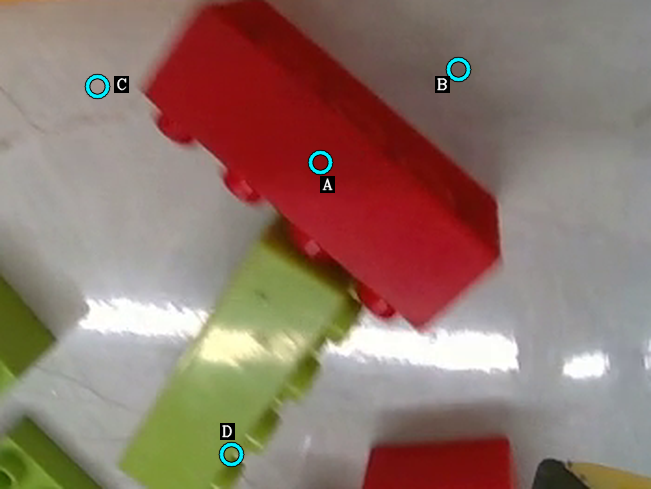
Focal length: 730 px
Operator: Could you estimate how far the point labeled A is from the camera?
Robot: ~11.8 cm.
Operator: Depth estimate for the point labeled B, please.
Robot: ~14.1 cm.
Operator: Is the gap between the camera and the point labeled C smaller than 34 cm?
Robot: Yes.
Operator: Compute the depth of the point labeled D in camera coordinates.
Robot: ~14.5 cm.
